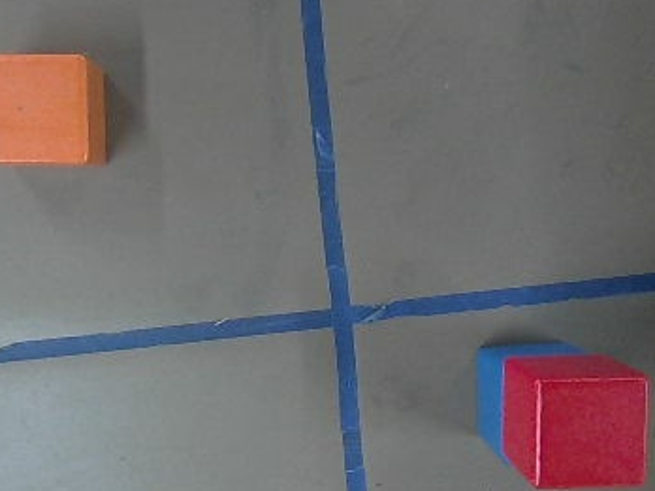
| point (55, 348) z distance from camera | 454 mm |
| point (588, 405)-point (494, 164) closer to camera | Point (588, 405) |
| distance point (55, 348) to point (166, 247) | 81 mm |
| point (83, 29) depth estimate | 445 mm |
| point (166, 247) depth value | 455 mm |
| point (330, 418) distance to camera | 468 mm |
